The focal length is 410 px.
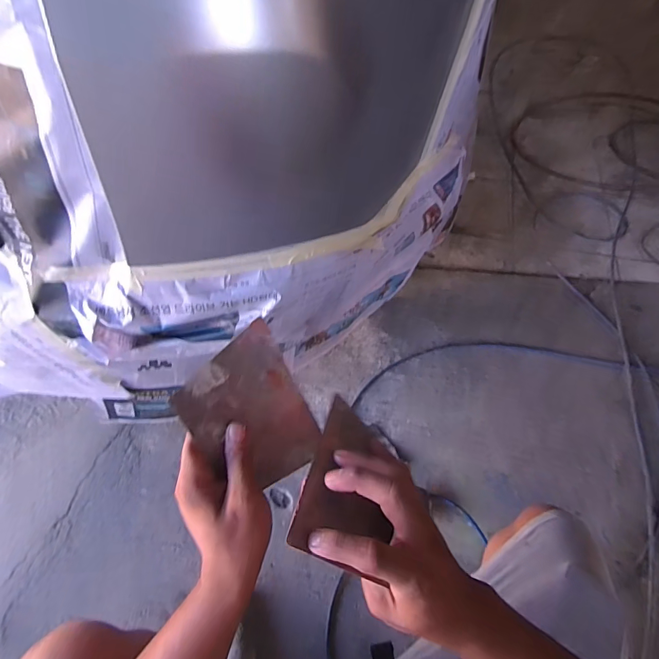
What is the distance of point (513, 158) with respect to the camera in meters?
1.591

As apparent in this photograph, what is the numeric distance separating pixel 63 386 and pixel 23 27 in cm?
52.6

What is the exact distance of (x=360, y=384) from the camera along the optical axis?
1034 mm

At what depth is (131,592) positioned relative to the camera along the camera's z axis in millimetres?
792

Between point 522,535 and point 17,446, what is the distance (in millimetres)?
1154

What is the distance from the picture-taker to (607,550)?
84.3 cm

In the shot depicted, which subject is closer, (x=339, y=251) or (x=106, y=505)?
(x=339, y=251)

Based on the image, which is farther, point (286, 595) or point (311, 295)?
point (286, 595)

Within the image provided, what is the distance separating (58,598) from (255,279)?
0.805m

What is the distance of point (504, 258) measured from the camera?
1.279m

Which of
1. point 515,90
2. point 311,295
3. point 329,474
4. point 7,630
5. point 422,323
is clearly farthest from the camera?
point 515,90

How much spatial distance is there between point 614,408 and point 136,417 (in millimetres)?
1106

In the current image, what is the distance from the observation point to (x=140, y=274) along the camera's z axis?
1.447 ft

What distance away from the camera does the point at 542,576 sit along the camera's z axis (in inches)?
20.84

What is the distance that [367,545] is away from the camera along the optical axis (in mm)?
261

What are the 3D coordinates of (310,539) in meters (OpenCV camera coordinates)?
(-0.013, 0.141, 0.273)

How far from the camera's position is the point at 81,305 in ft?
1.524

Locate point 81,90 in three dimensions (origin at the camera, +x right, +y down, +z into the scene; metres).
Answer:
(-0.172, -0.166, 0.282)

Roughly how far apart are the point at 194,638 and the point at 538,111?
212.4cm

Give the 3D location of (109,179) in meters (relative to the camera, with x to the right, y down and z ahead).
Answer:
(-0.184, -0.125, 0.340)

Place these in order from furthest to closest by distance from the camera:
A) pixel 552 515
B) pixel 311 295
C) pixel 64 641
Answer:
pixel 552 515, pixel 311 295, pixel 64 641

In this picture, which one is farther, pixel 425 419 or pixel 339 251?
pixel 425 419

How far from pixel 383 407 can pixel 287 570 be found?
16.25 inches
